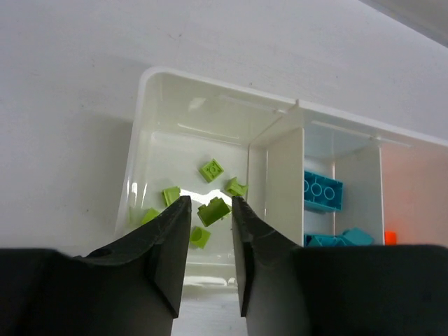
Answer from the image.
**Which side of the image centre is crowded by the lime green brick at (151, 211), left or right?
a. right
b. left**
b

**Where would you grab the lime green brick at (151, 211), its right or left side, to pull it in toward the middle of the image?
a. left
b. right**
b

